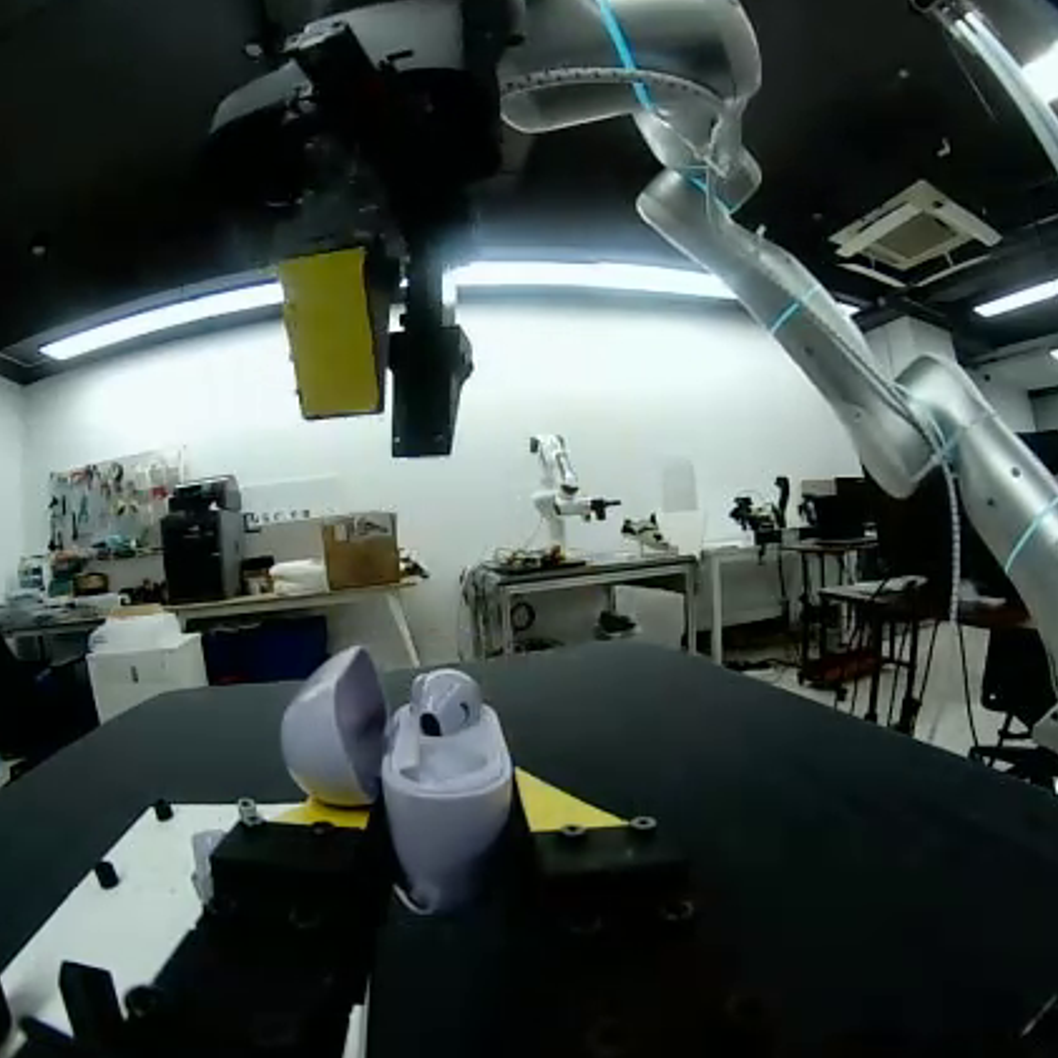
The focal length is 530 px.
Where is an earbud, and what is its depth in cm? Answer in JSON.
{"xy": [443, 692], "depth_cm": 10.8}
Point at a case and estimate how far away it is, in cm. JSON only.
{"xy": [443, 805], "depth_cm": 8.6}
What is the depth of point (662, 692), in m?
0.470
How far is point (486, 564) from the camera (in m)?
2.552
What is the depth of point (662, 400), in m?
3.131
